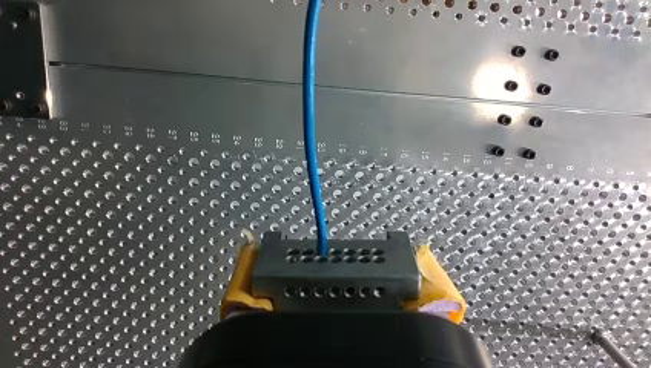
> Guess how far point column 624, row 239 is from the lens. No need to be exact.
About 47 cm.
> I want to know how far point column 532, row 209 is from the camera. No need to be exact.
About 46 cm.
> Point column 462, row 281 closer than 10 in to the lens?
No.
